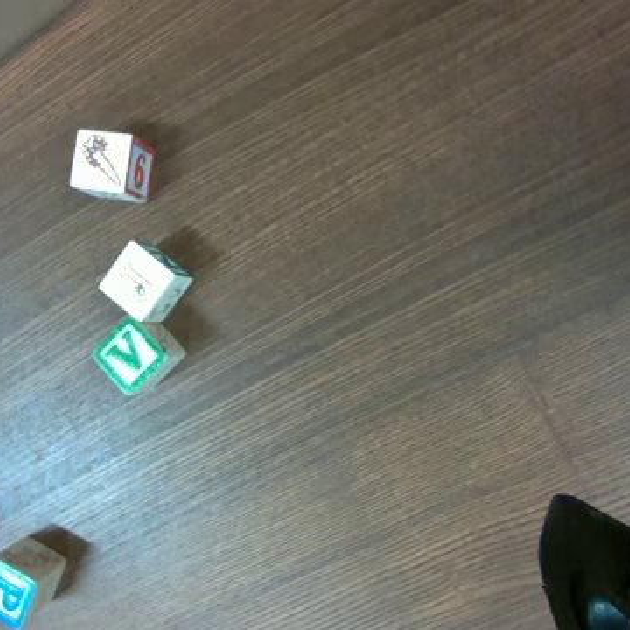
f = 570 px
Input: Please work out how wide the white cube located at (111, 167) is. Give it in m. Roughly is fine.
Output: 0.04 meters
